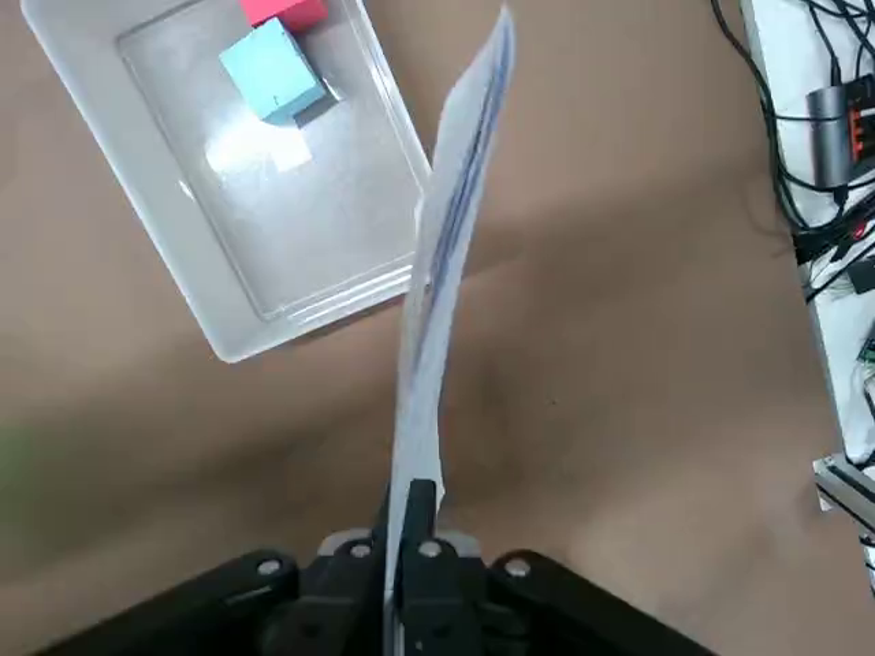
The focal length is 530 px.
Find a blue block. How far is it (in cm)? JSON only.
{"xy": [265, 64], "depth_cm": 44.3}
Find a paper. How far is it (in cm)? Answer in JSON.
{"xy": [451, 204], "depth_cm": 12.0}
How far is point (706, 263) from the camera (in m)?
0.566
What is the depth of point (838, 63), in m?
0.510
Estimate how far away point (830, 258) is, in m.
0.568
